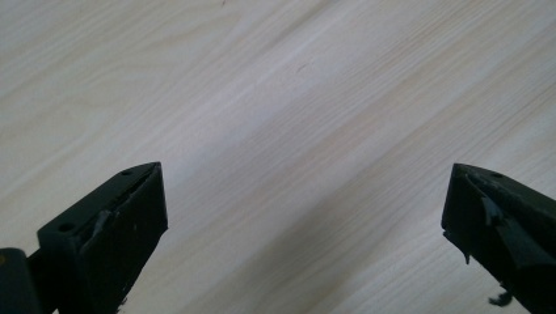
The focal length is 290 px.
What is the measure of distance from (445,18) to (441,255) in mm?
146

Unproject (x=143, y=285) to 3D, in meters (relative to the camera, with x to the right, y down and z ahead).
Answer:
(-0.074, 0.071, 0.156)

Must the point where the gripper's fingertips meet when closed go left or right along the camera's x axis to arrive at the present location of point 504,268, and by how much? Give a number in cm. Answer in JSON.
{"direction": "right", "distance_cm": 4.4}

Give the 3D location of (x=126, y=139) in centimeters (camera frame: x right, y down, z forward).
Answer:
(-9.5, -1.1, 17.8)

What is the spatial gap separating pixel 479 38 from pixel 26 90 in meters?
0.30

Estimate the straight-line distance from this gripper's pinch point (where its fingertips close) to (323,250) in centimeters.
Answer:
6.1

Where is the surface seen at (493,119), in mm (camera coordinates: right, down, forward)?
(125, -22, 164)

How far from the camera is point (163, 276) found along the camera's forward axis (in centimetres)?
15.7

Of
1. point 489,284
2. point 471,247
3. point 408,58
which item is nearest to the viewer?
point 471,247

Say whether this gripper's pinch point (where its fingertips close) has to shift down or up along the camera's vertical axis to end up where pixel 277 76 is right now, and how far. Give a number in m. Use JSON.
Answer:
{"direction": "up", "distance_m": 0.059}

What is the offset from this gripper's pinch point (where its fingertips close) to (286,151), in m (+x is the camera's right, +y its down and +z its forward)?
(-0.005, -0.011, 0.055)

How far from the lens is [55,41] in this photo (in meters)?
0.20

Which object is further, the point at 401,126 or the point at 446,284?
the point at 401,126

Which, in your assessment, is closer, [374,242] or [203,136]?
[374,242]

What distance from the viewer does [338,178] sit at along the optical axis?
6.40 inches

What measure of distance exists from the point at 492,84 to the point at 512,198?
0.449 feet

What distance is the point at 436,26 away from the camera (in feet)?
0.59

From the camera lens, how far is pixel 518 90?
167 mm

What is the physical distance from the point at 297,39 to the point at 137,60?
0.354 feet

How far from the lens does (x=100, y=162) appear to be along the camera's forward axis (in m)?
0.18

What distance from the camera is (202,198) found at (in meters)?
0.17

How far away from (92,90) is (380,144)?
0.19 m

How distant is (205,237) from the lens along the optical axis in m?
0.16

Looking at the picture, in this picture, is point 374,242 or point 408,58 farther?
point 408,58

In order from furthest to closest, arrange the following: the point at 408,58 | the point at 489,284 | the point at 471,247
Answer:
the point at 408,58 → the point at 489,284 → the point at 471,247

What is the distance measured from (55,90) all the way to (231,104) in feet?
0.40

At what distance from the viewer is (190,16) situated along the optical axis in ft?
0.64
